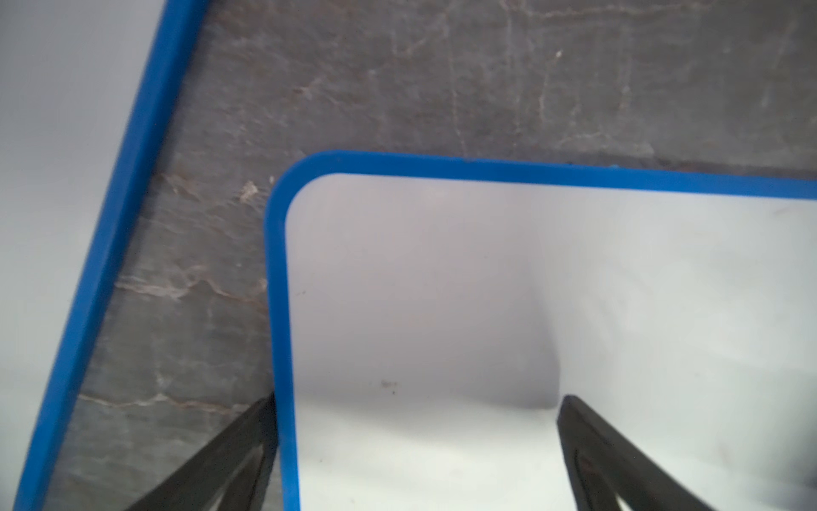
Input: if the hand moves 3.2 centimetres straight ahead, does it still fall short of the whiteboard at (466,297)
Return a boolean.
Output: false
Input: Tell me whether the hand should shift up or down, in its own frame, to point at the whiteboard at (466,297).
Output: up
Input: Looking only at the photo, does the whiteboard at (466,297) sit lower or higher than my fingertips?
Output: higher
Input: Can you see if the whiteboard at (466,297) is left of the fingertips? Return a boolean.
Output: false
